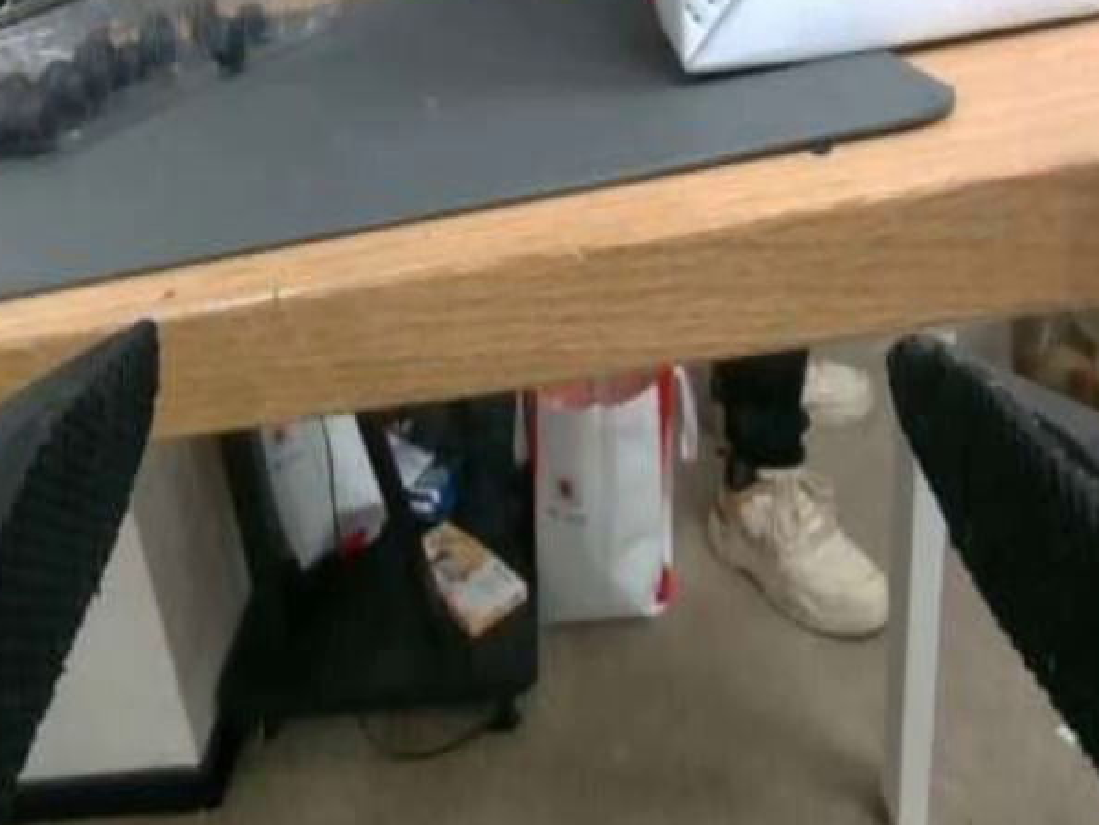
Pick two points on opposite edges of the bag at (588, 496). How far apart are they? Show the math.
True size ≈ 19.8 cm
Opposite edges: (536, 500), (672, 491)
Size in pixels = √((672 - 536)² + (500 - 491)²) = 136 px
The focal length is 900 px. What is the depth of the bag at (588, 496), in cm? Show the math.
Depth = focal length · true size / size in pixels = 900 · 19.8 / 136 = 131.0 cm
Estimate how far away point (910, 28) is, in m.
0.235
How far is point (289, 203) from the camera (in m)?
0.234
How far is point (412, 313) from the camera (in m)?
0.186
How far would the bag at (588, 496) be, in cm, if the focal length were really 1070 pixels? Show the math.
Depth = focal length · true size / size in pixels = 1070 · 19.8 / 136 = 155.8 cm
